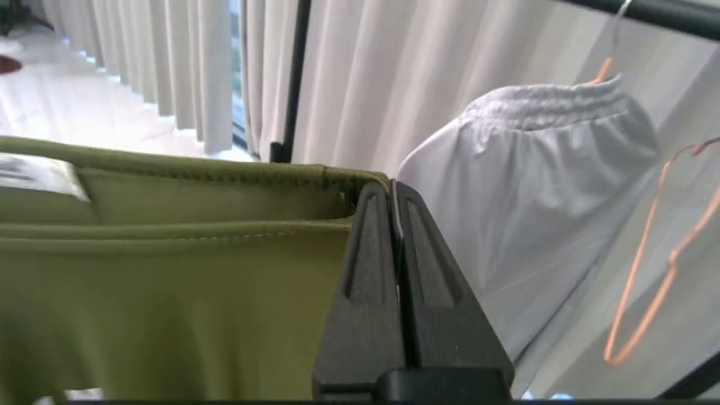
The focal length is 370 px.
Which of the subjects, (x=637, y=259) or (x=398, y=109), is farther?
(x=398, y=109)

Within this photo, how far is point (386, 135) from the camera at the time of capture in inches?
51.38

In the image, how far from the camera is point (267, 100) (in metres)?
1.683

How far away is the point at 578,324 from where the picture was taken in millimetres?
1029

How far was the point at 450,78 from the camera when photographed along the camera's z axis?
107.8 cm

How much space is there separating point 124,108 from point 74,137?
1.339 ft

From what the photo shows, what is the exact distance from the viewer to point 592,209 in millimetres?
494

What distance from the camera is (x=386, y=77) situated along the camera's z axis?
1.229 metres

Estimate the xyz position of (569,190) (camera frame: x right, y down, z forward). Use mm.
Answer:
(270, -12, 458)

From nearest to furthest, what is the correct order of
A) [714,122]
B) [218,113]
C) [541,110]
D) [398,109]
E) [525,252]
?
[541,110]
[525,252]
[714,122]
[398,109]
[218,113]

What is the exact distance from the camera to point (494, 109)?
0.378m

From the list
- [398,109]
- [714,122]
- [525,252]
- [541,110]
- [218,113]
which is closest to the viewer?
[541,110]

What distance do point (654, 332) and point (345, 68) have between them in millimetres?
1226

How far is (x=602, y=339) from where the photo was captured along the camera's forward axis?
0.991 meters

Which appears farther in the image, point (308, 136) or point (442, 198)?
point (308, 136)

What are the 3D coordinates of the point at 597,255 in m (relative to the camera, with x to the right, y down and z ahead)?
(0.366, 0.084, 0.548)

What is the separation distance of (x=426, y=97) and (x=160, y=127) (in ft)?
5.432

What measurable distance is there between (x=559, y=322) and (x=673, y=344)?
58.3 cm

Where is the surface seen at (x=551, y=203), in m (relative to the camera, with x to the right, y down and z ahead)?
(0.250, 0.003, 0.464)

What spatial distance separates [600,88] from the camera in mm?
406

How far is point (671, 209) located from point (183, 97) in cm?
217.1

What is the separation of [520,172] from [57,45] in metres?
3.396

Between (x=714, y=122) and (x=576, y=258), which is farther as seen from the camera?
(x=714, y=122)
